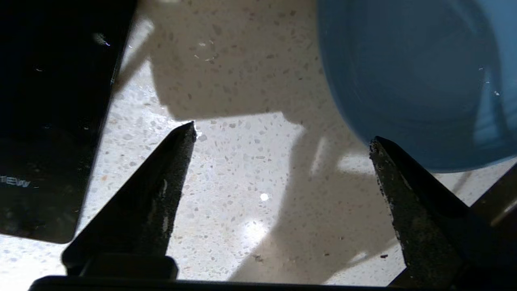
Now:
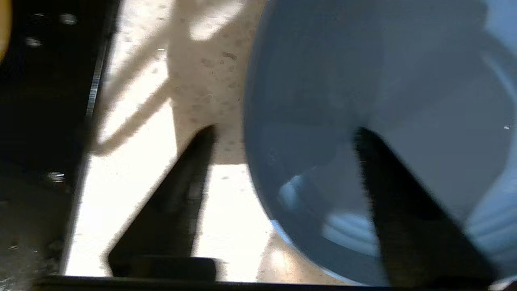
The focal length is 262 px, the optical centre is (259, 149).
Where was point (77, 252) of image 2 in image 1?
[117, 132]
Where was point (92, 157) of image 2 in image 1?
[142, 21]
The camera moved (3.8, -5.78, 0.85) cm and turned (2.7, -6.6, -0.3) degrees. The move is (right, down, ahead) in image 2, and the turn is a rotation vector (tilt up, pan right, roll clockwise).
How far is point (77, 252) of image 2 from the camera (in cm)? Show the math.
In image 1: (117, 132)
Lens distortion: small
Corrected for the turn = (117, 132) rotated by (-2.7, 6.6, 0.3) degrees = (154, 144)
Parallax in y = 144 - 252 = -108 px
Pixels from centre = 144 - 149 = -5 px
Depth = (focal length * move down - pixels from centre * move ahead) / parallax = (262 * (-5.78) - (-5) * 0.85) / (-108) = (-1514.36 - (-4.25)) / (-108) = -1510.11 / (-108) = 14.0 cm
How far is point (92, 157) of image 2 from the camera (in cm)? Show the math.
In image 1: (142, 21)
Lens distortion: small
Corrected for the turn = (142, 21) rotated by (-2.7, 6.6, 0.3) degrees = (179, 40)
Parallax in y = 40 - 157 = -117 px
Pixels from centre = 40 - 149 = -109 px
Depth = (focal length * move down - pixels from centre * move ahead) / parallax = (262 * (-5.78) - (-109) * 0.85) / (-117) = (-1514.36 - (-92.65)) / (-117) = -1421.71 / (-117) = 12.2 cm
